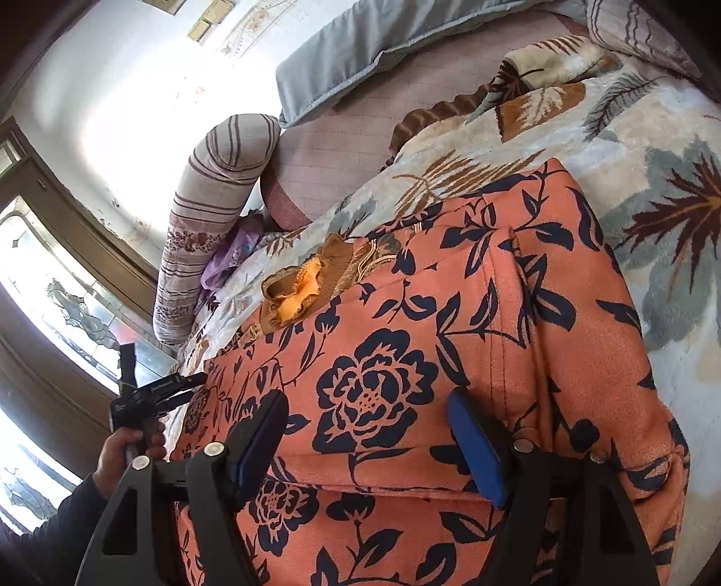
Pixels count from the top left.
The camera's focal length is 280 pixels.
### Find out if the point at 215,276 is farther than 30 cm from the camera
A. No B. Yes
B

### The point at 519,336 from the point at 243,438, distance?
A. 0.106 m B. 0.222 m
A

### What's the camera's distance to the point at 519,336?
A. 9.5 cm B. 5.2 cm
A

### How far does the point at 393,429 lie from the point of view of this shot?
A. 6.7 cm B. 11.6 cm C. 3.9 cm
B

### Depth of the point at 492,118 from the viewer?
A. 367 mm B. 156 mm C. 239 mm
C

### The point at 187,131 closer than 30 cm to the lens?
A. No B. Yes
A

